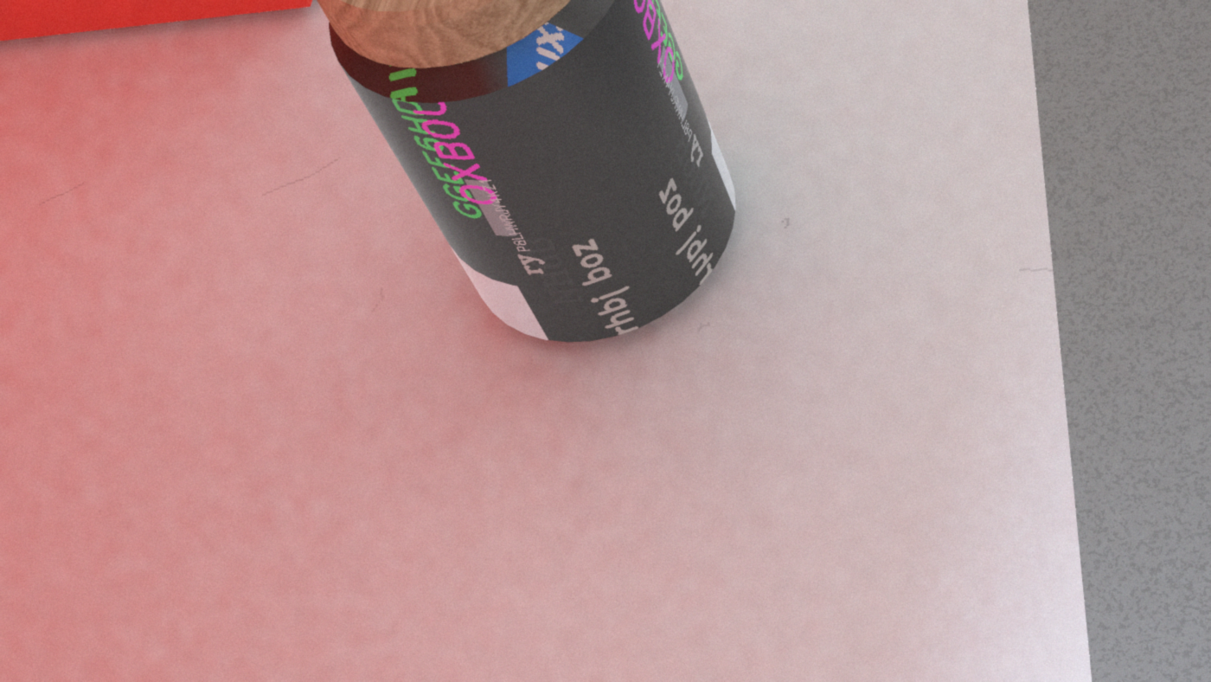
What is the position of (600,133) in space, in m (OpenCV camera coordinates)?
(-0.001, -0.040, 0.373)

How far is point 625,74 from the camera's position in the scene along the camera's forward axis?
0.370 m

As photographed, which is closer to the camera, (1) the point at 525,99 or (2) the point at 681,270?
(1) the point at 525,99

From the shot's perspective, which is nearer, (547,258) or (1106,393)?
(547,258)

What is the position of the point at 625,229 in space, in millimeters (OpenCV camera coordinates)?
(4, -23, 394)

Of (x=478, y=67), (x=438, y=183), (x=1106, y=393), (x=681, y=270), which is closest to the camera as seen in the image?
(x=478, y=67)

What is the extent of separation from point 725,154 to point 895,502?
0.344 ft

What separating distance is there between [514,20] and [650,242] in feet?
0.229

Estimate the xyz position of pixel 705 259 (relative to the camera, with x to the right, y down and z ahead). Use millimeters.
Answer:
(22, -18, 416)

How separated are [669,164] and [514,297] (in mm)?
47

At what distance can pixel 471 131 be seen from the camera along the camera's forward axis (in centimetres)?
36.4

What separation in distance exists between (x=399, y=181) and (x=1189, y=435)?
2.245 feet

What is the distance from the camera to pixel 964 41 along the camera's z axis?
0.444 m

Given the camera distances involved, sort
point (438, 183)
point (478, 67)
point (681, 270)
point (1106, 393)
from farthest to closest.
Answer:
point (1106, 393) → point (681, 270) → point (438, 183) → point (478, 67)

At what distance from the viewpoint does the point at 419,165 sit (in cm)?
38.2

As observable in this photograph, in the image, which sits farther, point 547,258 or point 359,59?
point 547,258

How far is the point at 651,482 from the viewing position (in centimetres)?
40.0

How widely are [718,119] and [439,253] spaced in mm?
74

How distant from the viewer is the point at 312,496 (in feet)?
1.397

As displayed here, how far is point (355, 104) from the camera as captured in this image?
495 millimetres

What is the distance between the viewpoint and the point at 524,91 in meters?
0.357

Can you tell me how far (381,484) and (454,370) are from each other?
32 mm

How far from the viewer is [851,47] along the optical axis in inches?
17.85
